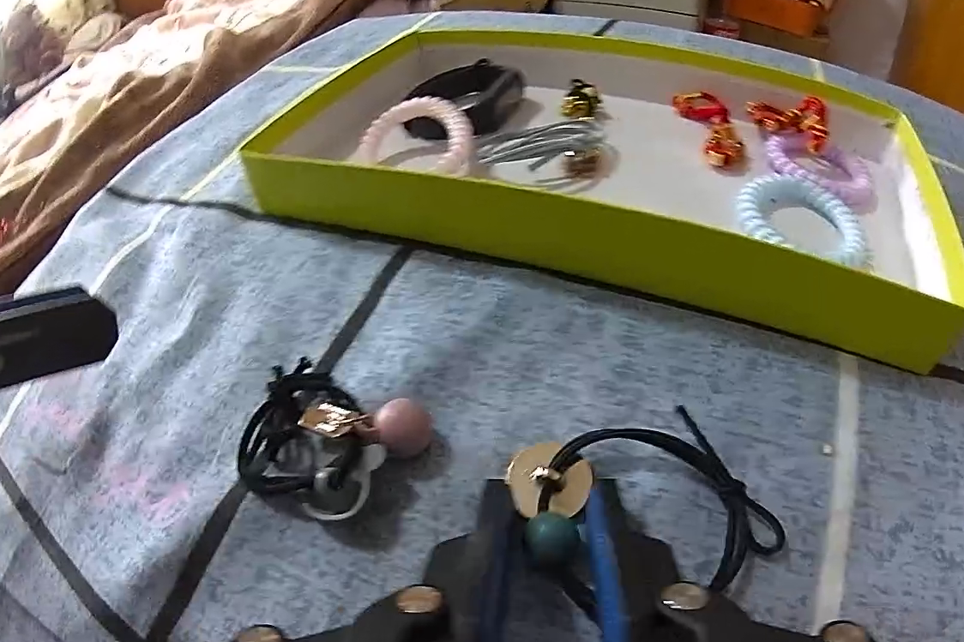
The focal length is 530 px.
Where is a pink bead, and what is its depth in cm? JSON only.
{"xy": [403, 426], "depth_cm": 12.9}
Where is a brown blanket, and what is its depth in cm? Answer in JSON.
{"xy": [174, 58], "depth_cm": 66.3}
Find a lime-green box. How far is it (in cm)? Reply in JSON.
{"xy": [713, 267], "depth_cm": 14.6}
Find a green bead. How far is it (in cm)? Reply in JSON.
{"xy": [551, 534], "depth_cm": 11.1}
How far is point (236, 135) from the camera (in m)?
0.26
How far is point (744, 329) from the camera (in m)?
0.16
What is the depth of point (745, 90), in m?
0.23
